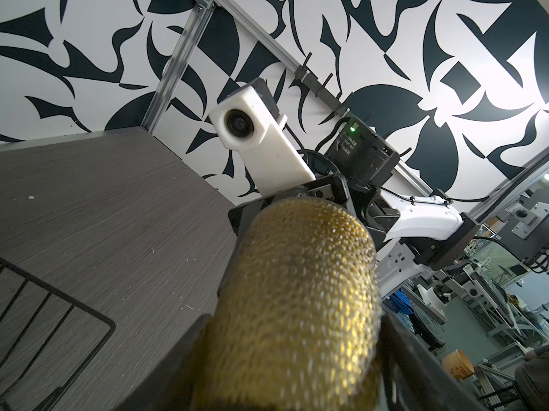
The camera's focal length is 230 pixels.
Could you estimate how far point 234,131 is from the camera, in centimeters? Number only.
16.6

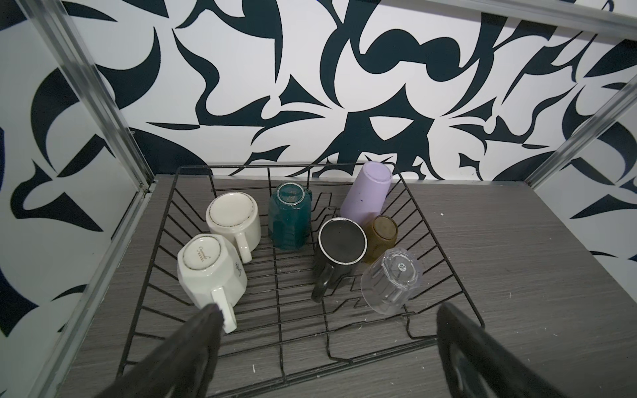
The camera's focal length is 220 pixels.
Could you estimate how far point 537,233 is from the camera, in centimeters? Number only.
62.0

